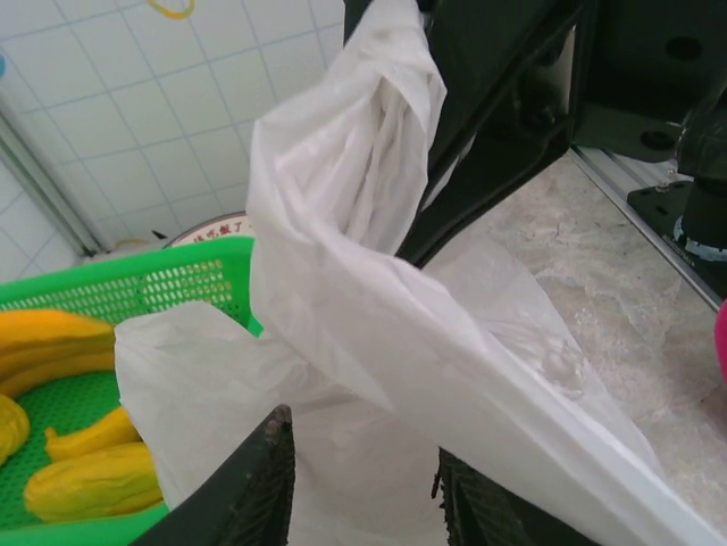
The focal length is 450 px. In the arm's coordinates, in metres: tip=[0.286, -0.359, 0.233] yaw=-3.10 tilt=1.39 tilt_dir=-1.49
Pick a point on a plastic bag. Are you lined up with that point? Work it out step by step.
Plastic bag: pixel (394, 363)
Spot straight below the gripper: (368, 428)
Gap right in the picture ≈ 0.011 m
Gap up in the picture ≈ -0.009 m (measured in the arm's xy plane; from this camera angle, the point appears above the landing spot)
Picture right, in the arm's axes = (cos(yaw), sin(yaw)) = (cos(-3.10), sin(-3.10)) = (-0.999, -0.042)
Picture up, in the arm's axes = (-sin(yaw), cos(yaw)) = (0.042, -0.999)
Move = gap right · picture right + gap up · picture up = 0.011 · (-0.999, -0.042) + (-0.009) · (0.042, -0.999) = (-0.011, 0.009) m
Goal = tip + move = (0.286, -0.359) + (-0.011, 0.009) = (0.275, -0.350) m
Length of the move = √((-0.011)² + 0.009²) = 0.014 m
Lined up (within 0.02 m)? 0.014 < 0.02, so yes
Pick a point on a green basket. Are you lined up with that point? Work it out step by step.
Green basket: pixel (115, 290)
Spot straight below the gripper: (368, 428)
Gap right in the picture ≈ -0.285 m
Gap up in the picture ≈ 0.277 m
Picture right, in the arm's axes = (cos(yaw), sin(yaw)) = (cos(-3.10), sin(-3.10)) = (-0.999, -0.042)
Picture up, in the arm's axes = (-sin(yaw), cos(yaw)) = (0.042, -0.999)
Move = gap right · picture right + gap up · picture up = -0.285 · (-0.999, -0.042) + 0.277 · (0.042, -0.999) = (0.296, -0.265) m
Goal = tip + move = (0.286, -0.359) + (0.296, -0.265) = (0.582, -0.624) m
Length of the move = √(0.296² + (-0.265)²) = 0.397 m
Lined up (within 0.02 m)? 0.397 ≥ 0.02, so no
